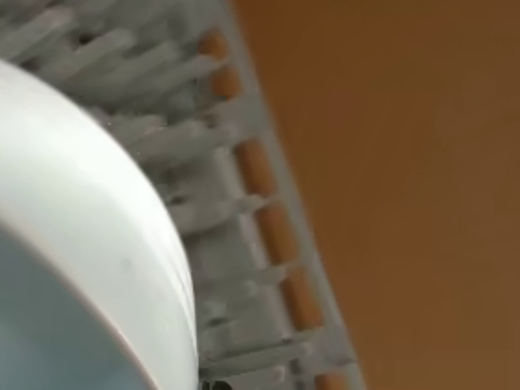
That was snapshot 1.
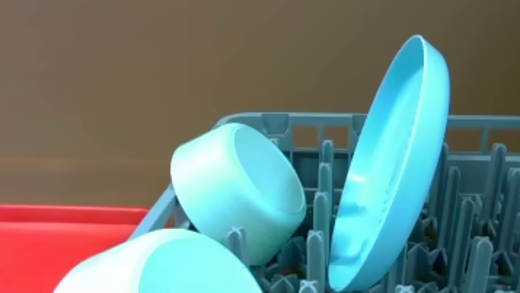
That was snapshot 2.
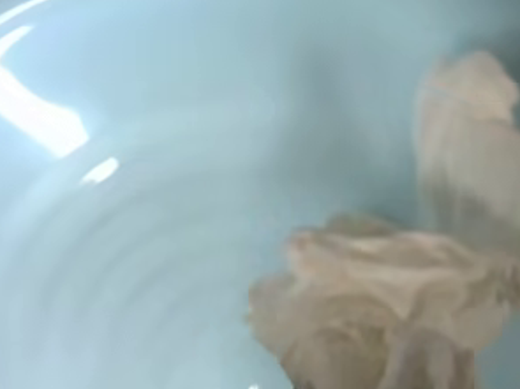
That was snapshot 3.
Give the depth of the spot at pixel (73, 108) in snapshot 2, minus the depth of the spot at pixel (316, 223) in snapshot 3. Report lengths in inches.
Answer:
21.6
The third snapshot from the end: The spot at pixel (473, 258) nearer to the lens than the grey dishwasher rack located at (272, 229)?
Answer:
no
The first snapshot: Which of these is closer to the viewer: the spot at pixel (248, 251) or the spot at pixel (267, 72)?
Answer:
spot at pixel (248, 251)
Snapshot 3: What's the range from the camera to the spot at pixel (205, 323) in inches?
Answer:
4.6
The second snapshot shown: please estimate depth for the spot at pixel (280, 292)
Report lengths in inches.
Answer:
13.7
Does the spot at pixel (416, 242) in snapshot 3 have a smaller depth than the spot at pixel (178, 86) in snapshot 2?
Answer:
yes
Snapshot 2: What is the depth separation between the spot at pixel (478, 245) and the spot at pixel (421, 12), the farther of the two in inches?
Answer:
10.2
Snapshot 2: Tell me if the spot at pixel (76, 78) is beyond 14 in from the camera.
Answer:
yes
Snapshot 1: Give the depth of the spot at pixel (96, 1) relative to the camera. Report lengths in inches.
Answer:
16.2
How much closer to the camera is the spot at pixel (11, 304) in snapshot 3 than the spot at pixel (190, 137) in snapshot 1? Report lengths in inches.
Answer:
14.0
